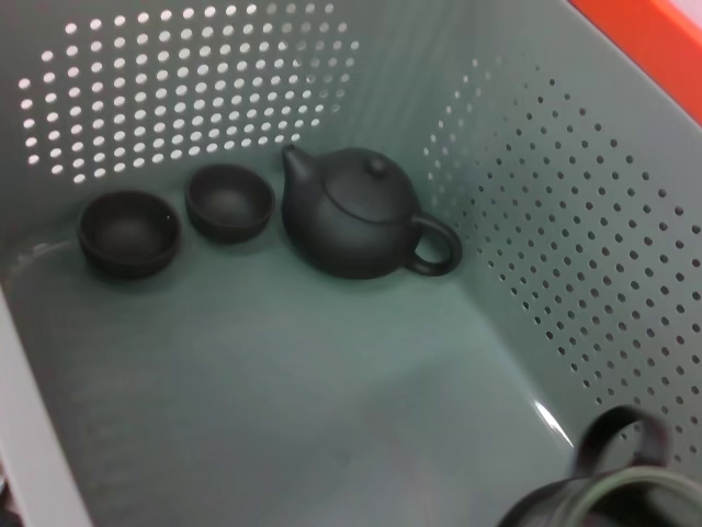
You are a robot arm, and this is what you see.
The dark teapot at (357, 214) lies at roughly 14.1 in from the camera.
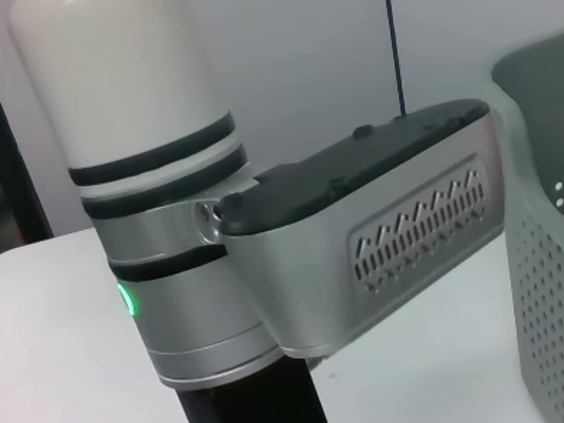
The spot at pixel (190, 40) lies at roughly 11.8 in from the camera.
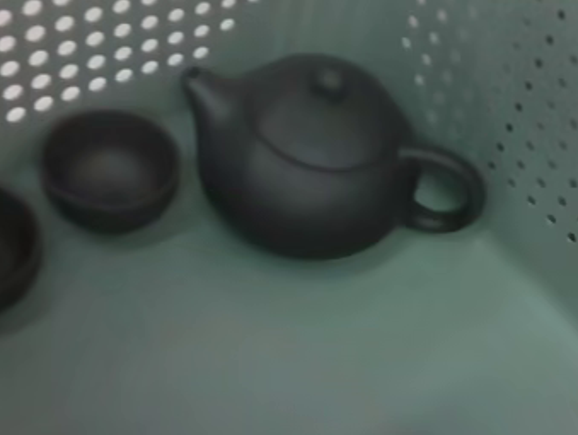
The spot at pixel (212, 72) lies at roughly 15.1 in from the camera.
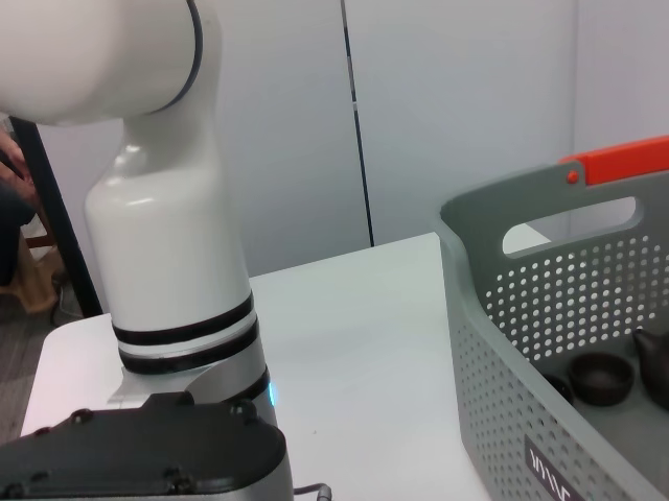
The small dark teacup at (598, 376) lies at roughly 20.0 in from the camera.
